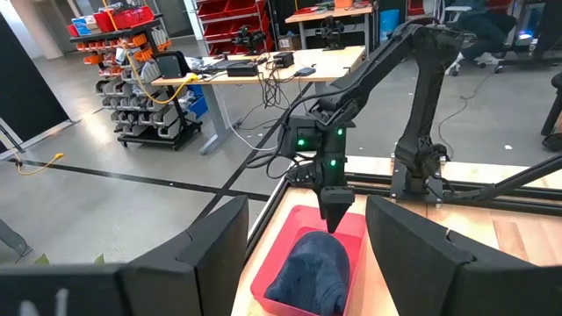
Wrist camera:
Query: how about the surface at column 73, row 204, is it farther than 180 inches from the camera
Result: no
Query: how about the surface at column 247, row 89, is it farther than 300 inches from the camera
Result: no
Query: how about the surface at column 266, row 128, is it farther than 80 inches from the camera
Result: yes
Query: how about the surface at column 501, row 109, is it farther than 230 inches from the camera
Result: no
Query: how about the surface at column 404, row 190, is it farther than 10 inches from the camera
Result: yes
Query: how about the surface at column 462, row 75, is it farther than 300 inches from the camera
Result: no
